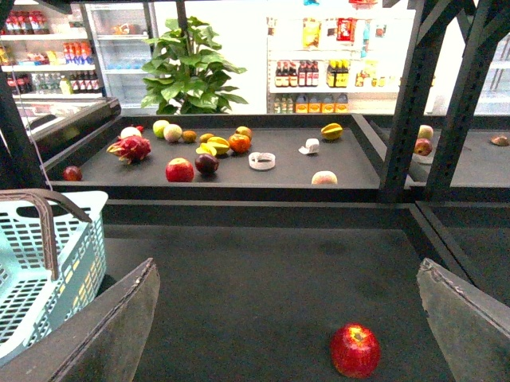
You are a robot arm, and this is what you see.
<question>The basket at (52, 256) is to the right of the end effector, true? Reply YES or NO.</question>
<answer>NO</answer>
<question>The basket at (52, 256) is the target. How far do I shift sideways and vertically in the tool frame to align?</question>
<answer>Shift 0.289 m to the left and 0.221 m down.</answer>
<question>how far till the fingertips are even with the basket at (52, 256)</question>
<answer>0.256 m or so.</answer>
